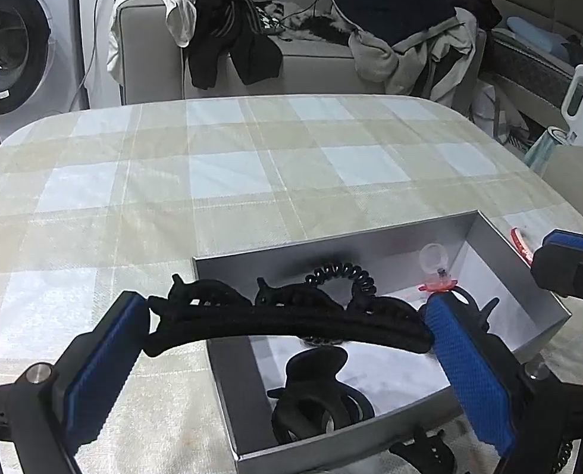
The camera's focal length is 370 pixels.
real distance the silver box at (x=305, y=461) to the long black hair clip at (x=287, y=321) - 7.1 cm.
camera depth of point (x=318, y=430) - 13.9 cm.
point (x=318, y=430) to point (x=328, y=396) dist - 1.7 cm.
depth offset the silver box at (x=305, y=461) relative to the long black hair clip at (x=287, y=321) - 2.1 cm.
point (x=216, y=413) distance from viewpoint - 17.4 cm.
